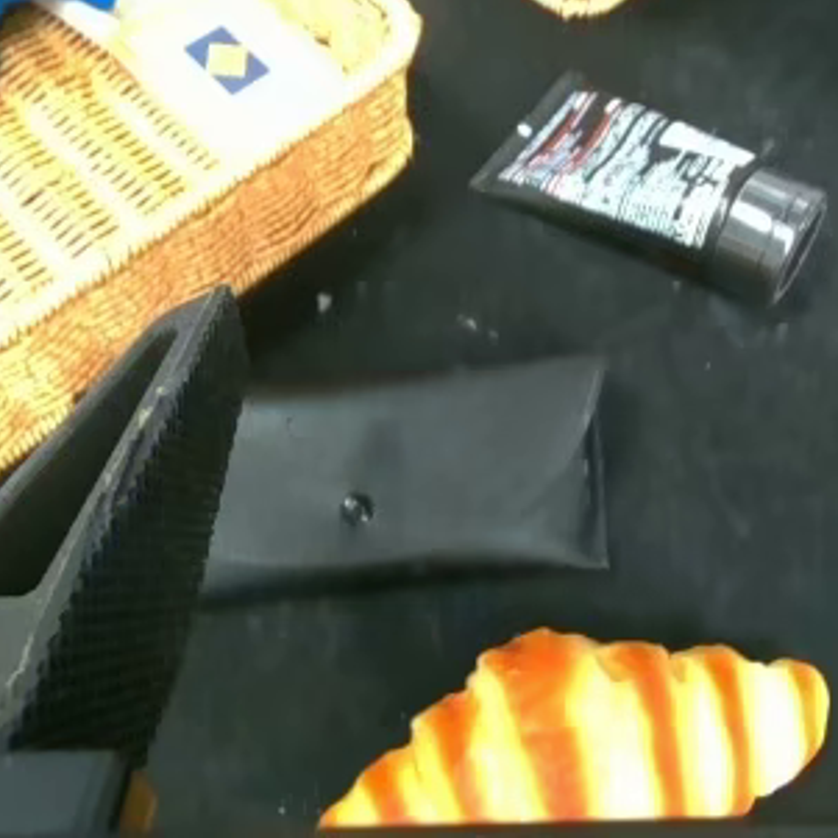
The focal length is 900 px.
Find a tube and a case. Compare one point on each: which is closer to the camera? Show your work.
Tube: at (655, 185), depth ≈ 34.0 cm
Case: at (410, 483), depth ≈ 28.2 cm
Compare the depths: 28.2 < 34.0
Closer to the camera: case
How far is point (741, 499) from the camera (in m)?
0.32
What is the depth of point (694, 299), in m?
0.36
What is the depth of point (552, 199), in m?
0.36
